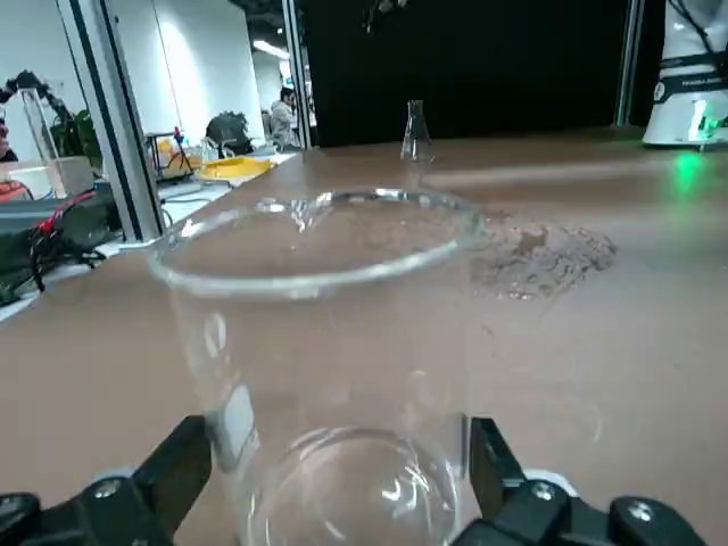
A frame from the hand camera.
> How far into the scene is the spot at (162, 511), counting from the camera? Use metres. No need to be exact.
About 0.11 metres.
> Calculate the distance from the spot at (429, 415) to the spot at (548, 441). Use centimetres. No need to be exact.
Close to 9 centimetres.
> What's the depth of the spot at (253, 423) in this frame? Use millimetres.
The spot at (253, 423) sits about 136 millimetres away.
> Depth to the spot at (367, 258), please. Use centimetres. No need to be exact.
Roughly 18 centimetres.
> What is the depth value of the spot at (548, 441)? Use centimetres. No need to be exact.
About 20 centimetres.
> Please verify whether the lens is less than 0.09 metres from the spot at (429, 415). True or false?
False.
